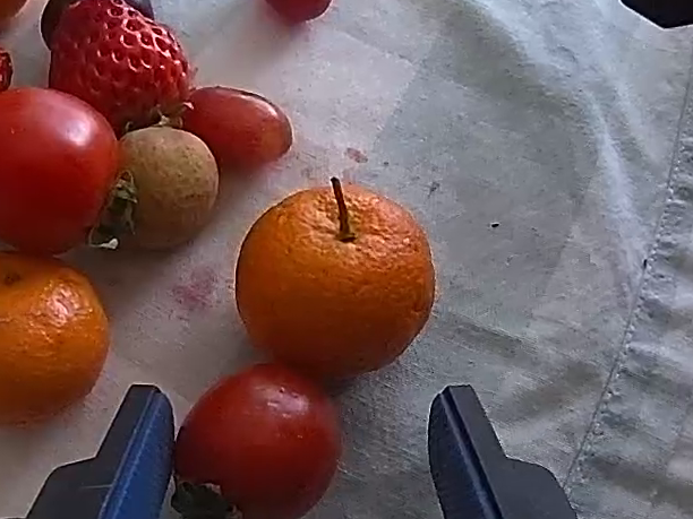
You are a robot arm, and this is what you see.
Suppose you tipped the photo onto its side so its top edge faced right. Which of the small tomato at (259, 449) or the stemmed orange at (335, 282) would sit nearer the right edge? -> The stemmed orange
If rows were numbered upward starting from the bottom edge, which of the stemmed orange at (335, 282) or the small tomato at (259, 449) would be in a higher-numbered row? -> The stemmed orange
